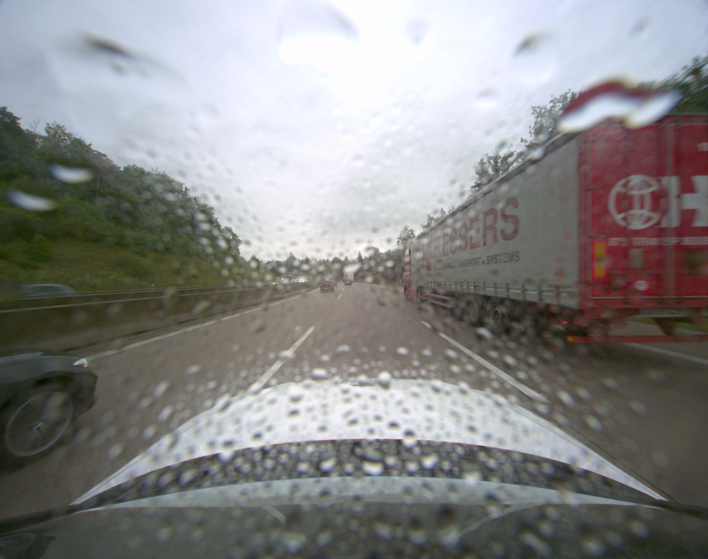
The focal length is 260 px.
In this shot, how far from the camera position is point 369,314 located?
11454 millimetres

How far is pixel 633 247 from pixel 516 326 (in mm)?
3013

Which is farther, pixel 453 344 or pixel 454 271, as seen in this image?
pixel 454 271

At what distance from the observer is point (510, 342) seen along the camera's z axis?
19.9 ft

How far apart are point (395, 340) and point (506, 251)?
10.9 feet

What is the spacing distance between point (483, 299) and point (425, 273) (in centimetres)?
646

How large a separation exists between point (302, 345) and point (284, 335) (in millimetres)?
1278

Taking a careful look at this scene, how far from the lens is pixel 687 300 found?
11.3 ft

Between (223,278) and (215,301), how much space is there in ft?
198

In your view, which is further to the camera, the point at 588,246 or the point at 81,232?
the point at 81,232

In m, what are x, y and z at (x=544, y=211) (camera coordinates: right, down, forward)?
(3.34, -1.17, 4.77)

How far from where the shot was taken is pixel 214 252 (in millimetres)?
77998

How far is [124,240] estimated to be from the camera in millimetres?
43829

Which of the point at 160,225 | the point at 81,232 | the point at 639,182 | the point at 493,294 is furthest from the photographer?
the point at 160,225

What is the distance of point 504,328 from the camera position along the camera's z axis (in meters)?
6.43

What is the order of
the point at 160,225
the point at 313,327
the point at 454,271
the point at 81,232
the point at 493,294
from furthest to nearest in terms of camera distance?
the point at 160,225
the point at 81,232
the point at 454,271
the point at 313,327
the point at 493,294

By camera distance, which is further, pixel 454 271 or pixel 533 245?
pixel 454 271

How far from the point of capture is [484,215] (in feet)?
24.1

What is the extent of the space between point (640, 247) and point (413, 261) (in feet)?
46.0

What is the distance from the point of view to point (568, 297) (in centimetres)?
401

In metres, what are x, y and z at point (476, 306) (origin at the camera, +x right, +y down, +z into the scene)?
(3.52, 0.83, 7.93)

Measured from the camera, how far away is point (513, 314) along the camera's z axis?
6.09 metres

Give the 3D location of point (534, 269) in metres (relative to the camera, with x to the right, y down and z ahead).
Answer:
(3.46, -0.17, 5.24)
